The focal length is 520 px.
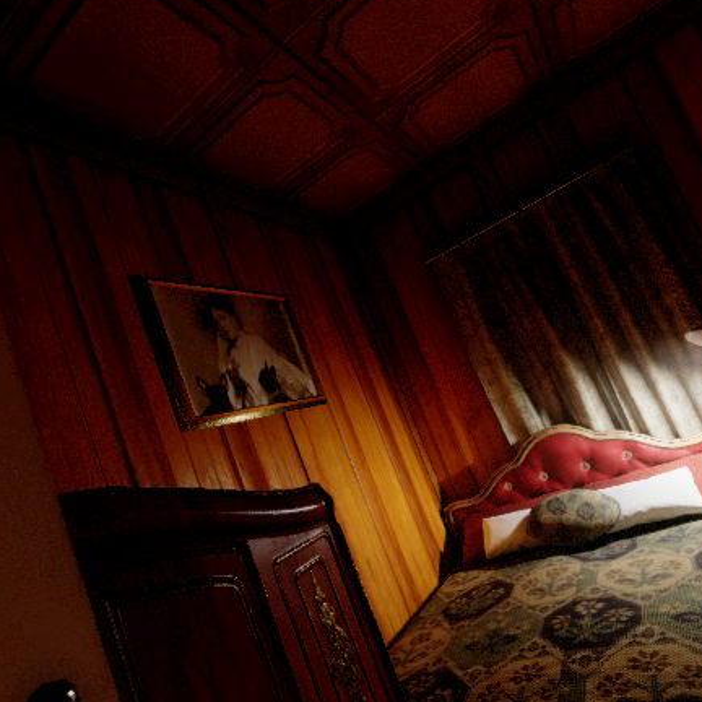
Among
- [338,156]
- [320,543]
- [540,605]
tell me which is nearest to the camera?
[320,543]

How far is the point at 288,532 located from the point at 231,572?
0.81 ft

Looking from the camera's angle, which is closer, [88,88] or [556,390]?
[88,88]

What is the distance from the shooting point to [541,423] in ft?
10.6

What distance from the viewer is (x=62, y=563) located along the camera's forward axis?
0.65m

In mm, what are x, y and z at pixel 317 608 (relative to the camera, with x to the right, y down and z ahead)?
(-89, 669, 1290)

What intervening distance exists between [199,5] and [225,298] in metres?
1.09

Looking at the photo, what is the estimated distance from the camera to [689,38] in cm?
297

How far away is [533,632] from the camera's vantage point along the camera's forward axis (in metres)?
1.85

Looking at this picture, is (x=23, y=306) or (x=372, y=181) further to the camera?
(x=372, y=181)

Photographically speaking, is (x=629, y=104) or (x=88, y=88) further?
(x=629, y=104)

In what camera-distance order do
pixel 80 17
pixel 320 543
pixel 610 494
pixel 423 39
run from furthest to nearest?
pixel 610 494, pixel 423 39, pixel 80 17, pixel 320 543

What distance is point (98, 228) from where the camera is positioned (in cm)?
193

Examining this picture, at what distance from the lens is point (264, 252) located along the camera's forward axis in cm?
290

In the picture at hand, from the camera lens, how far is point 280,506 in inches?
52.0

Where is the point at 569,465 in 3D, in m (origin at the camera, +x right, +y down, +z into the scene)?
(1.24, 0.67, 3.05)

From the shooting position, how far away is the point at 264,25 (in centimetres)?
199

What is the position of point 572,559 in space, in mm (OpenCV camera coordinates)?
(1028, 987, 2451)

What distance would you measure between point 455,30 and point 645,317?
5.75ft

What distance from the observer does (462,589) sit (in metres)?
2.63

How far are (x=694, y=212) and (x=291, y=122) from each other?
215 cm

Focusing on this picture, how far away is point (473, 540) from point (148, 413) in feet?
6.97

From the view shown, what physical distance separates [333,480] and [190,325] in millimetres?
1028
